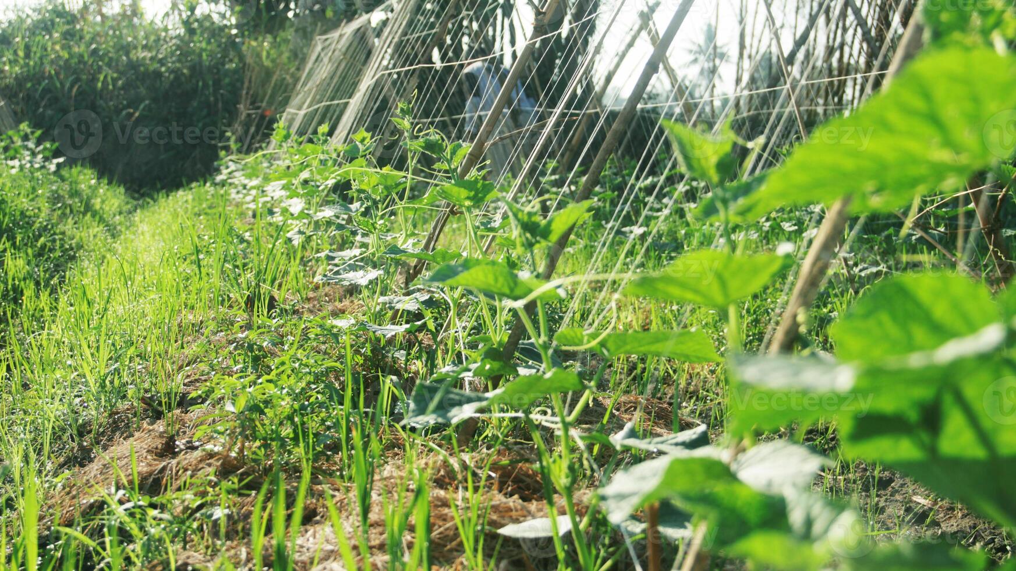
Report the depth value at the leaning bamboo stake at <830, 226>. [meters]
2.018
